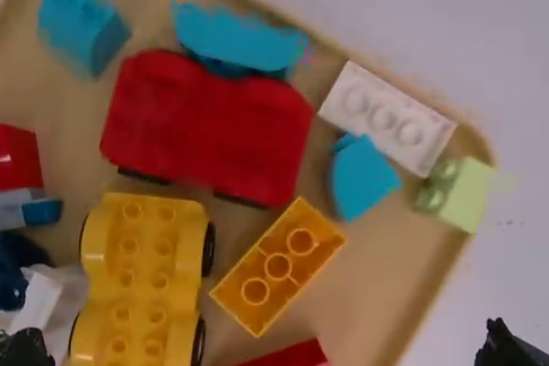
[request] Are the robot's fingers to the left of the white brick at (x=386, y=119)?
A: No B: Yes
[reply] B
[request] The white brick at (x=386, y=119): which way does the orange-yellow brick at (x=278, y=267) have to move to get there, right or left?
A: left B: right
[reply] B
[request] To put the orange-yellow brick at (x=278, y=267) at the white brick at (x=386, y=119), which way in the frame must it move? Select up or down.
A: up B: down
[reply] A
